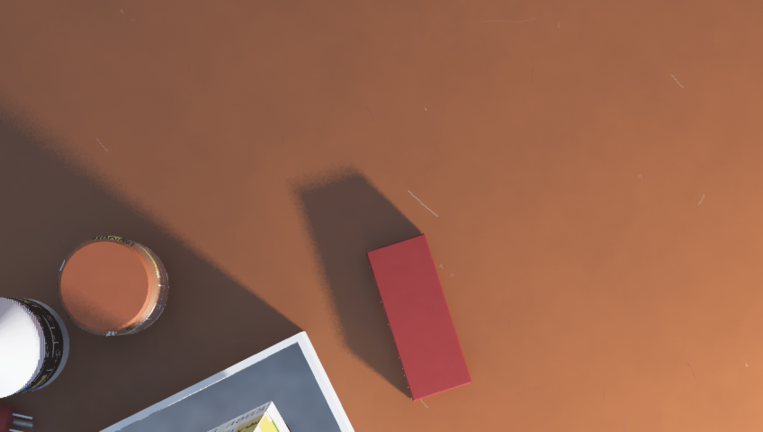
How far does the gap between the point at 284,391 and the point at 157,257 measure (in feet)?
0.489

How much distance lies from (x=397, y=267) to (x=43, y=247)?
0.289m

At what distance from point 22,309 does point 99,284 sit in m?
0.074

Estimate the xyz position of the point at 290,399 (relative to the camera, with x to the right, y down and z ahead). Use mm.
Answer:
(-74, 148, 2082)

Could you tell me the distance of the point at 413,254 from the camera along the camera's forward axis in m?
2.059

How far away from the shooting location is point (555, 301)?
82.24 inches

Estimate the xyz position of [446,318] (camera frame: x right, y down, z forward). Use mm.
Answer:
(52, 82, 2057)

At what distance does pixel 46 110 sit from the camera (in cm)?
209.4

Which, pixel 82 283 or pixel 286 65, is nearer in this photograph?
pixel 82 283

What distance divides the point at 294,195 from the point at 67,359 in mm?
227

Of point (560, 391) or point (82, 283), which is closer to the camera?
point (82, 283)

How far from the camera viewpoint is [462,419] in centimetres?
208.5

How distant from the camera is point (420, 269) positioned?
2058mm

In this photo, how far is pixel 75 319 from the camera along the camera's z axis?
1.952 m

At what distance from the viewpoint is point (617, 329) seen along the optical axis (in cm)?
208.8

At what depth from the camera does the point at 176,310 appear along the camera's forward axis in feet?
6.851

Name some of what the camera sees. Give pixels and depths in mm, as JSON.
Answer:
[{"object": "jar", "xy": [112, 286], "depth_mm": 1952}]
